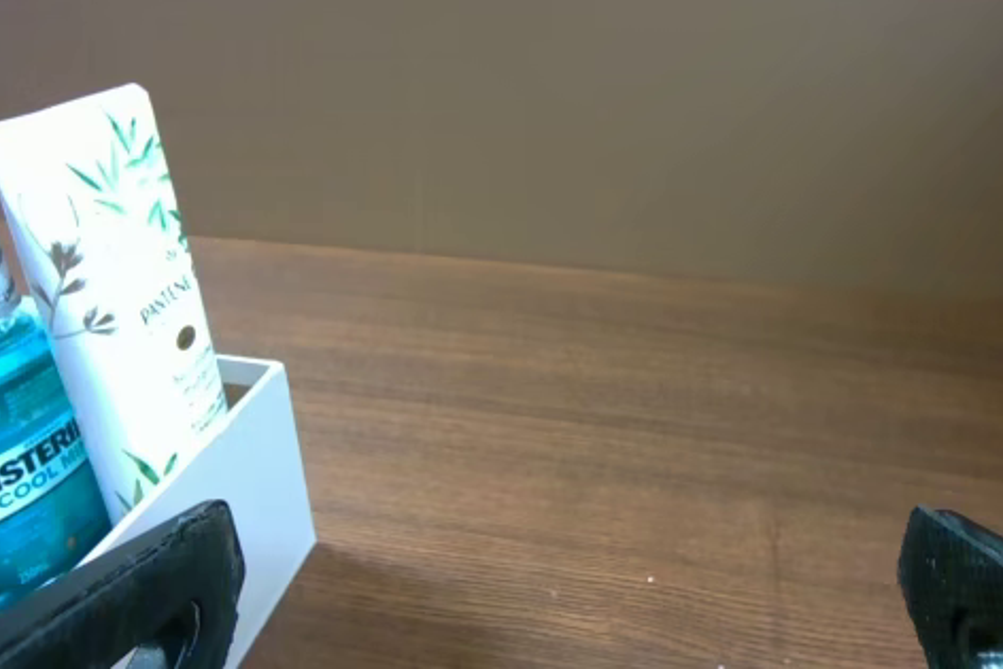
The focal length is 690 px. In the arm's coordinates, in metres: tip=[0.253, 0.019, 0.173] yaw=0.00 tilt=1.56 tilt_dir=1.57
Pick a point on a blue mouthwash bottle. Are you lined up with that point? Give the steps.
Blue mouthwash bottle: at (11, 519)
Where the gripper would land, going straight down: below the picture
Error right in the picture ≈ -0.196 m
Error up in the picture ≈ 0.109 m
Picture right, in the arm's axes = (cos(yaw), sin(yaw)) = (cos(0.00), sin(0.00)) = (1.000, 0.000)
Picture up, in the arm's axes = (-sin(yaw), cos(yaw)) = (0.000, 1.000)
Move = error right × picture right + error up × picture up = -0.196 × (1.000, 0.000) + 0.109 × (0.000, 1.000) = (-0.196, 0.109) m
Goal = tip + move = (0.253, 0.019) + (-0.196, 0.109) = (0.057, 0.128) m
Length of the move = √((-0.196)² + 0.109²) = 0.224 m
Lined up (within 0.02 m)? 0.224 ≥ 0.02, so no
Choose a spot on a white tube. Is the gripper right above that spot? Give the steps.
White tube: at (73, 156)
Where the gripper would land, going straight down: below the picture
Error right in the picture ≈ -0.157 m
Error up in the picture ≈ 0.131 m
Picture right, in the arm's axes = (cos(yaw), sin(yaw)) = (cos(0.00), sin(0.00)) = (1.000, 0.000)
Picture up, in the arm's axes = (-sin(yaw), cos(yaw)) = (0.000, 1.000)
Move = error right × picture right + error up × picture up = -0.157 × (1.000, 0.000) + 0.131 × (0.000, 1.000) = (-0.157, 0.131) m
Goal = tip + move = (0.253, 0.019) + (-0.157, 0.131) = (0.096, 0.150) m
Length of the move = √((-0.157)² + 0.131²) = 0.204 m
Lined up (within 0.02 m)? 0.204 ≥ 0.02, so no
